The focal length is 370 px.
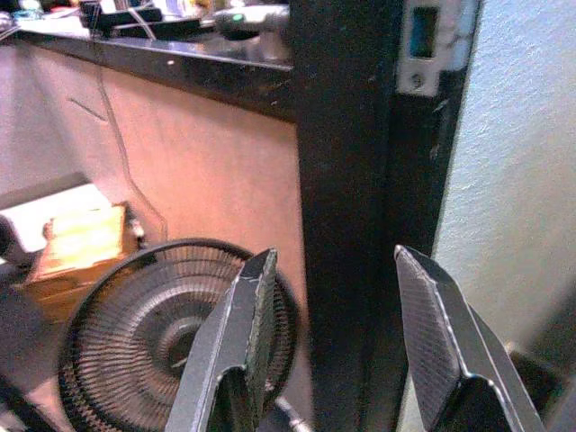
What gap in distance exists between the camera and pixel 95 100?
0.993m

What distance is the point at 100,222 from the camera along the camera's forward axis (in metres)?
1.263

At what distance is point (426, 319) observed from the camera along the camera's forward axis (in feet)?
0.270

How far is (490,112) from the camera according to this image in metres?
0.265

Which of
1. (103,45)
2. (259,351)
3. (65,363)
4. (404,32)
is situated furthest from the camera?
(103,45)

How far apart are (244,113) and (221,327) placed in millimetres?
439

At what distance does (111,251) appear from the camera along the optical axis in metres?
1.133

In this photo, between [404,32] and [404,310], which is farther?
[404,32]

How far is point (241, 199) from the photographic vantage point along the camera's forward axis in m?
0.582

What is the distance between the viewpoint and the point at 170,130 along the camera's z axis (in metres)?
0.707

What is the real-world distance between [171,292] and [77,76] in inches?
32.47

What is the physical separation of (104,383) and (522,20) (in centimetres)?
58.6

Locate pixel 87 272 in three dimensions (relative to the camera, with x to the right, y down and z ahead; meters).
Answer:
(-0.599, 0.166, 1.068)

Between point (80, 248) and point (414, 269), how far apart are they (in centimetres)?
128.6

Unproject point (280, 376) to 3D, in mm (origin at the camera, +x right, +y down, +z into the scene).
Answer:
(-20, 242, 553)

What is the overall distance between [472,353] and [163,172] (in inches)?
33.10

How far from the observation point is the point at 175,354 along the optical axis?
1.700 ft

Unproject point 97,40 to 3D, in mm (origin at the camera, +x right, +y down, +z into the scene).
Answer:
(-445, -397, 833)

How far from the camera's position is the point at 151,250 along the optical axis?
50.2cm

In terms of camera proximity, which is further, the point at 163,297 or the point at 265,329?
the point at 163,297

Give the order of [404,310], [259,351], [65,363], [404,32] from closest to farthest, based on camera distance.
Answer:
1. [259,351]
2. [404,310]
3. [404,32]
4. [65,363]

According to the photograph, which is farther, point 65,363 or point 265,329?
point 65,363

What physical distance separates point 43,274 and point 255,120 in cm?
95.3
